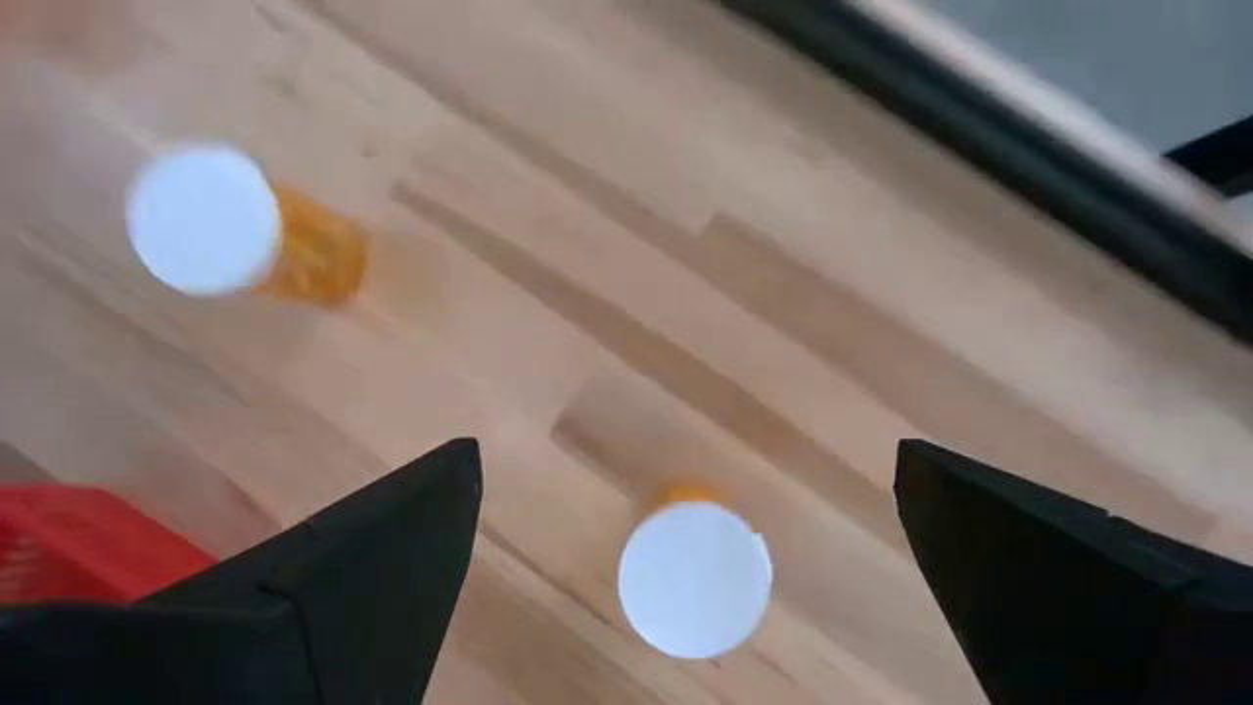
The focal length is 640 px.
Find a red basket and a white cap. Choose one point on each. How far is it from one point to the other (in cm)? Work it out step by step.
Red basket: pixel (89, 551), depth ≈ 21.8 cm
White cap: pixel (694, 568), depth ≈ 18.6 cm
Difference across the image ≈ 20.7 cm
Depth difference = 21.8 - 18.6 = 3.2 cm
Distance = sqrt(difference across the image^2 + depth difference^2) = sqrt(20.7^2 + 3.2^2) = 20.9 cm
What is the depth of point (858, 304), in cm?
25.2
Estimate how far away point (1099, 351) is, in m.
0.247
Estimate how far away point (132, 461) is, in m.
0.265
